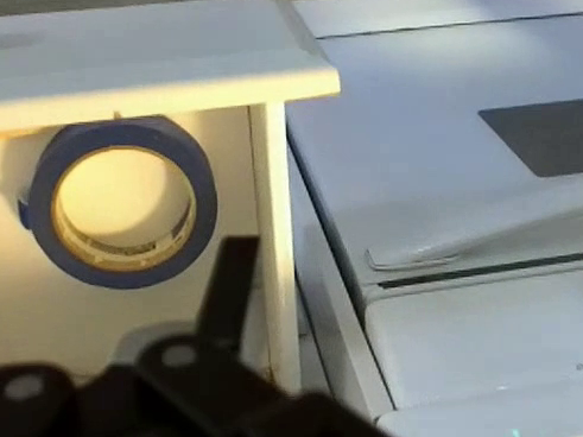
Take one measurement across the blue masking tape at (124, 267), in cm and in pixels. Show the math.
Actual size ≈ 11.0 cm
Opposite edges: (21, 215), (217, 195)
Apparent size = √((217 − 21)² + (215 − 195)²) = 197 px
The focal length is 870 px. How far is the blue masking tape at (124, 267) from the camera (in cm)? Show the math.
Distance from the camera = focal length × actual size / apparent size = 870 × 11.0 / 197 = 48.6 cm
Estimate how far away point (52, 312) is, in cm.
54.5
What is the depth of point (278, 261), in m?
0.49
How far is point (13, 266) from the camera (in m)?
0.53
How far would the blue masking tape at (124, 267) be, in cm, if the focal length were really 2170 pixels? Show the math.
Distance from the camera = focal length × actual size / apparent size = 2170 × 11.0 / 197 = 121.2 cm
